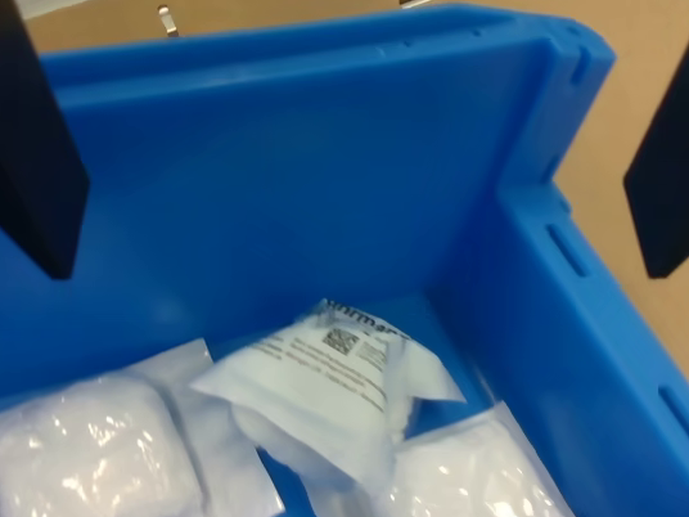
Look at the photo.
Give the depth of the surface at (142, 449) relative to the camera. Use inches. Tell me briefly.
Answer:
The camera sees the surface at (142, 449) at a depth of 9.2 in.
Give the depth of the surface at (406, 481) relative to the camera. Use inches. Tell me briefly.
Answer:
The camera sees the surface at (406, 481) at a depth of 9.1 in.
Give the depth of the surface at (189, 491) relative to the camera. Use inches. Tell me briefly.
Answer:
The camera sees the surface at (189, 491) at a depth of 9.1 in.
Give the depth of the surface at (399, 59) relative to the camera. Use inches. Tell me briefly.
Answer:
The camera sees the surface at (399, 59) at a depth of 8.0 in.
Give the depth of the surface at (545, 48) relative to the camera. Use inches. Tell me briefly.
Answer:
The camera sees the surface at (545, 48) at a depth of 8.6 in.
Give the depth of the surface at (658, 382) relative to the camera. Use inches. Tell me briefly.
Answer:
The camera sees the surface at (658, 382) at a depth of 8.7 in.
